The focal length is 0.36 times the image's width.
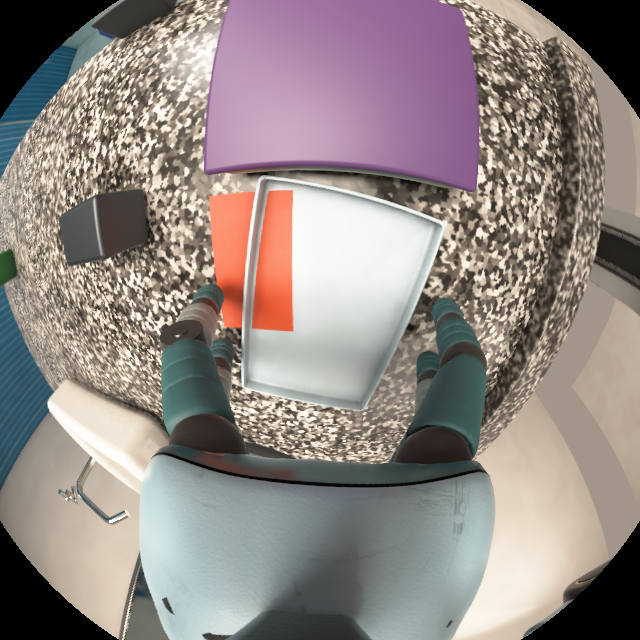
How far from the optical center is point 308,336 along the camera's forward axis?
15.1cm

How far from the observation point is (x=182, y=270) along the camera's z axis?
13.5 centimetres

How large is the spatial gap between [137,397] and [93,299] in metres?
0.144

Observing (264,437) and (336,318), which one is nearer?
(336,318)

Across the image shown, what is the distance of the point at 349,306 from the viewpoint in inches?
5.46

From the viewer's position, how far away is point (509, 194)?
0.094 metres

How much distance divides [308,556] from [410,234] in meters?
0.134

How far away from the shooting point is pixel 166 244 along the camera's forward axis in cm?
12.5

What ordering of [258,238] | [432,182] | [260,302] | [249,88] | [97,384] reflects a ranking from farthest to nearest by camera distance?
1. [97,384]
2. [260,302]
3. [258,238]
4. [432,182]
5. [249,88]

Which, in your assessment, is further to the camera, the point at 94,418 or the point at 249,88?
the point at 94,418

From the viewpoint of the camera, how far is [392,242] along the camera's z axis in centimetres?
11.7

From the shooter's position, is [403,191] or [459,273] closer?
[403,191]

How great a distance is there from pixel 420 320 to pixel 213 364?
0.129 meters

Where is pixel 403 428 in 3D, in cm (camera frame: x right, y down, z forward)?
(8.7, 11.2, 20.7)

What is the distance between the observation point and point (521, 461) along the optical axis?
32.92 inches

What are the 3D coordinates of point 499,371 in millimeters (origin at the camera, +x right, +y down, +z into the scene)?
(170, 49, 165)

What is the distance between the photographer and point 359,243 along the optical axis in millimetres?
119

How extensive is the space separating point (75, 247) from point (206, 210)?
0.097 metres

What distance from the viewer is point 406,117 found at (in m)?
0.066

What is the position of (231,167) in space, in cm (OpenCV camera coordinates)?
(-4.0, -6.9, 8.2)

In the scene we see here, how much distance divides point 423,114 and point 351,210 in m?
0.064

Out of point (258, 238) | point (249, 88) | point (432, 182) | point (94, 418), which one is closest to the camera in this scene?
point (249, 88)

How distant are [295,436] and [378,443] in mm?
92
